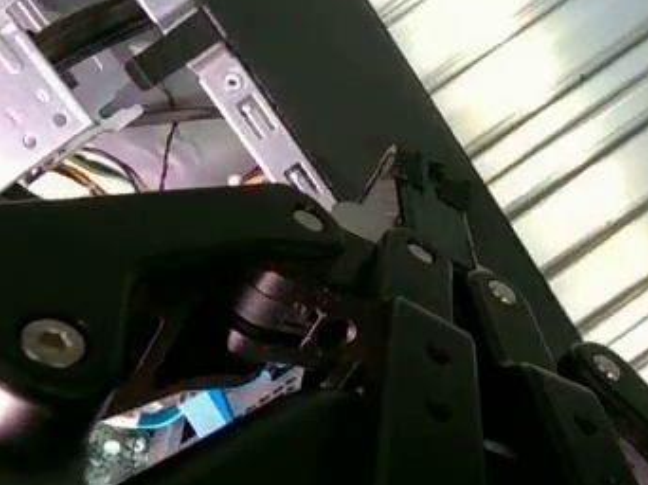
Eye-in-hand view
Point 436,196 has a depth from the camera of 15.5 centimetres.
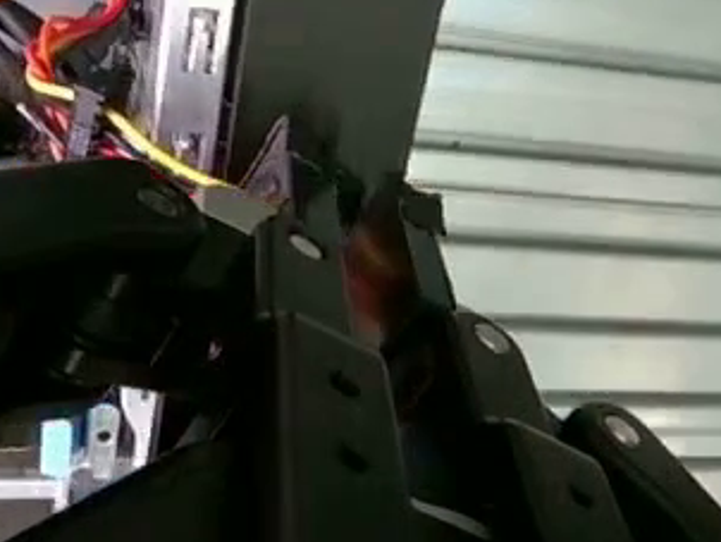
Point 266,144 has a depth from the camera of 16.6 centimetres.
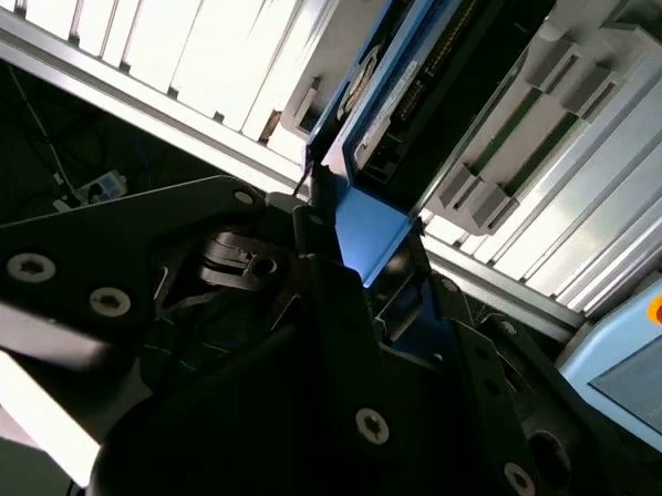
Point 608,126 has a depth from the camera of 35.1 centimetres.
